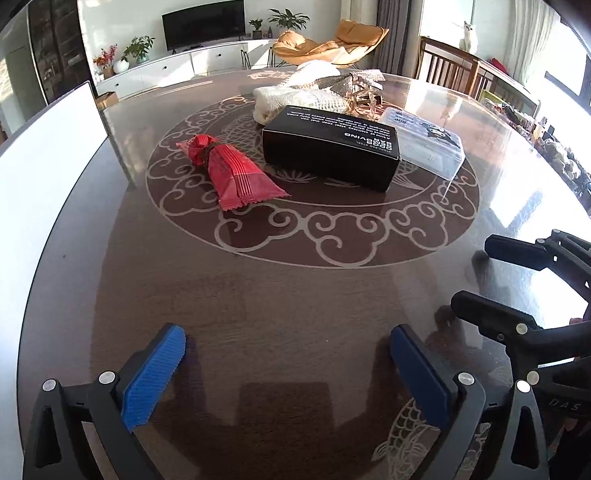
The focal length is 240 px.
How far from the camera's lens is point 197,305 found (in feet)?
0.379

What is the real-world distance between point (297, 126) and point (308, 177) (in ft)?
0.131

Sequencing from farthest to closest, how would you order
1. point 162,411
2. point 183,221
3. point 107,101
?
point 107,101
point 183,221
point 162,411

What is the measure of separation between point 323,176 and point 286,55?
71.89 inches

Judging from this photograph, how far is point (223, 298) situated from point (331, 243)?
68mm

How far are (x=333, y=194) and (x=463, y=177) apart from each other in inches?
6.11

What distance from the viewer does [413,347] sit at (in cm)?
8.2

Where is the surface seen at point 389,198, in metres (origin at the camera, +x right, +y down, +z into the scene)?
(0.070, -0.031, 0.170)

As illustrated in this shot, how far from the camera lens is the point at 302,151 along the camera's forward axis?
0.543 ft

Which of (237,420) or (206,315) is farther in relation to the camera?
(206,315)

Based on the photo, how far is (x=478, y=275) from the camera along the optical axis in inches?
5.15

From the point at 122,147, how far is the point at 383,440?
1.190ft

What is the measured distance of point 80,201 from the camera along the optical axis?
172 mm

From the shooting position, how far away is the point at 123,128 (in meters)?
0.271

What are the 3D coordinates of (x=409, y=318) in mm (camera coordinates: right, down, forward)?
(61, 41, 114)

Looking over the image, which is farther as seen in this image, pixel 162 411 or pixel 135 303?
pixel 135 303

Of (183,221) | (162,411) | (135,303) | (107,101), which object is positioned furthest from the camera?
(107,101)

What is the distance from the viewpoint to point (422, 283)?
0.127m

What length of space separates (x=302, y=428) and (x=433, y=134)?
0.244 m

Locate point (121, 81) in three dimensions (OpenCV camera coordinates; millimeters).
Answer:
(-1859, -1794, 1720)

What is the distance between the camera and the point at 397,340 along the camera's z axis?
0.315 feet

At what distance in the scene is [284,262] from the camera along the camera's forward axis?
0.437 ft
